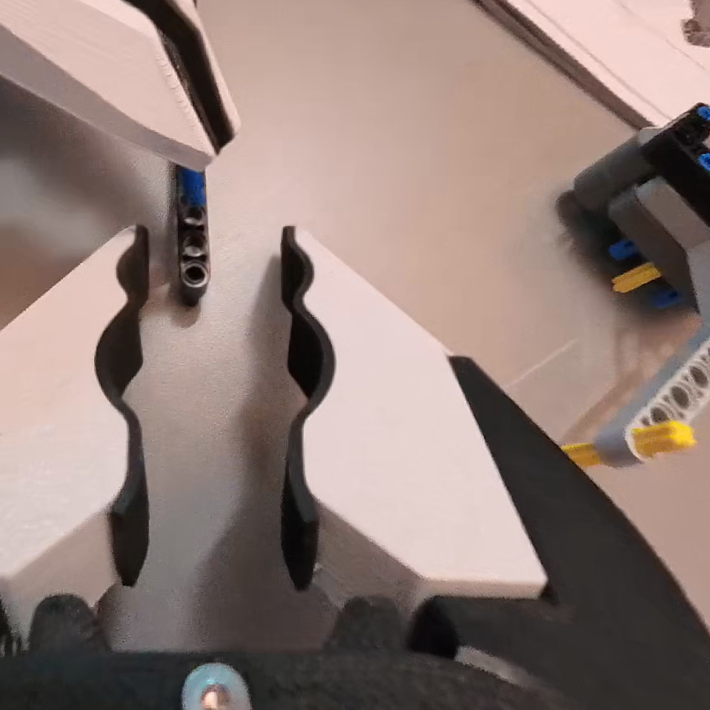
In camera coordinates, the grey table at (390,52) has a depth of 18.3 centimeters.
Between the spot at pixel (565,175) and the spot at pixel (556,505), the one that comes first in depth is the spot at pixel (556,505).
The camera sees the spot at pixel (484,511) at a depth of 7.8 centimeters.
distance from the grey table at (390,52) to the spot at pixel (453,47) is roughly 2.1 centimeters
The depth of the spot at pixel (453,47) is 19.0 centimeters.
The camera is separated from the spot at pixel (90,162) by 14.6 centimeters.
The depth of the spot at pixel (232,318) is 15.2 centimeters.
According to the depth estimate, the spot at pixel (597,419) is 17.8 centimeters from the camera.
